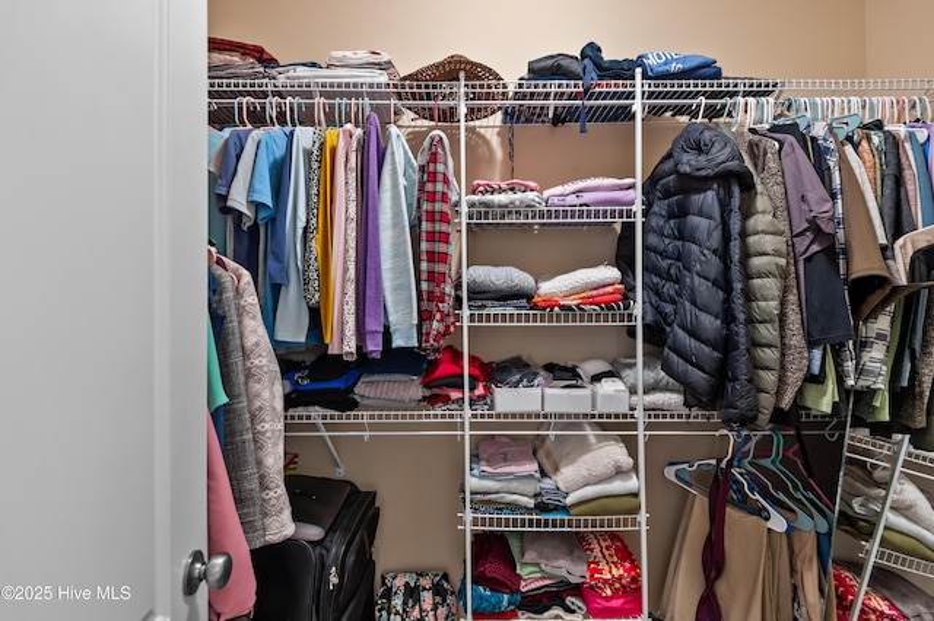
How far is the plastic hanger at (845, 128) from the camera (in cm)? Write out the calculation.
Endpoints: (829, 124), (861, 124)
Real size ≈ 10.5 cm
Size in the image = 861 - 829 = 32 px
Focal length ≈ 530 px
Distance = focal length * real size / size in the image = 530 * 10.5 / 32 = 173.9 cm
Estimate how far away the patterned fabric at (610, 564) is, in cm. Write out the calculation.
Endpoints: (609, 532), (609, 596)
Real size ≈ 22.2 cm
Size in the image = 596 - 532 = 64 px
Distance = focal length * real size / size in the image = 530 * 22.2 / 64 = 183.8 cm
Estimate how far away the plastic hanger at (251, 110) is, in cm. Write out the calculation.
Endpoints: (250, 96), (250, 127)
Real size ≈ 10.7 cm
Size in the image = 127 - 96 = 31 px
Distance = focal length * real size / size in the image = 530 * 10.7 / 31 = 182.9 cm
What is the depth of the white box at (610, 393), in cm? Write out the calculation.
Endpoints: (592, 395), (630, 395)
Real size ≈ 12.9 cm
Size in the image = 630 - 592 = 38 px
Distance = focal length * real size / size in the image = 530 * 12.9 / 38 = 179.9 cm
